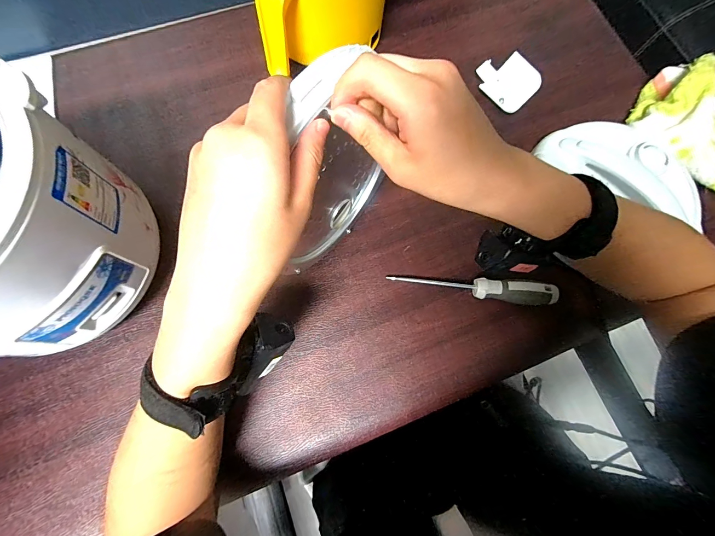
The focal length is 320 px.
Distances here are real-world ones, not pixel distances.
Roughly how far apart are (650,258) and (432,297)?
0.626ft

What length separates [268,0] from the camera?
335 mm

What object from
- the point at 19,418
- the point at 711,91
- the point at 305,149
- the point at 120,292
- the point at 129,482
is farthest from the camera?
the point at 711,91

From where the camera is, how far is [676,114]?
406 millimetres

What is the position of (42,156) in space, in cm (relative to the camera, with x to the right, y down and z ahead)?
(-21.0, -7.4, 21.4)

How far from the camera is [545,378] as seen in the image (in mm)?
670

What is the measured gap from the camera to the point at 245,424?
334 millimetres

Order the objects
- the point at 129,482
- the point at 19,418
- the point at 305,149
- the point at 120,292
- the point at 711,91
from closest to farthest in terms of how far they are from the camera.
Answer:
the point at 305,149
the point at 129,482
the point at 120,292
the point at 19,418
the point at 711,91

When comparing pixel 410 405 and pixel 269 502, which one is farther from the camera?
pixel 269 502

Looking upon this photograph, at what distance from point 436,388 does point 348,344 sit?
0.348 ft

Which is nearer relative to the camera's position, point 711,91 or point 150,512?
point 150,512

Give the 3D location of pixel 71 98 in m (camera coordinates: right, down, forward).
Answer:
(-0.372, -0.221, 0.418)

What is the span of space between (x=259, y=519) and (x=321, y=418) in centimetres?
20.1

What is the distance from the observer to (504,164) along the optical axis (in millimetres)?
203

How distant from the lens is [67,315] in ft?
0.85

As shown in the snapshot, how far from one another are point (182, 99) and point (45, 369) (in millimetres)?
358

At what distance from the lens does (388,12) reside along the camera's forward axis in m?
0.50

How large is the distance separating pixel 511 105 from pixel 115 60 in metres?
0.55

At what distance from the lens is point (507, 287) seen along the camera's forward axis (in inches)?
13.90

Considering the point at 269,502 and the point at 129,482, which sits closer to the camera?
the point at 129,482

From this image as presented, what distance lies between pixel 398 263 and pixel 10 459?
446mm

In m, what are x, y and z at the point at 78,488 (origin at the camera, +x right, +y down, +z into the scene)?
(-0.275, 0.217, 0.316)

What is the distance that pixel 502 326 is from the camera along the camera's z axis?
372 millimetres
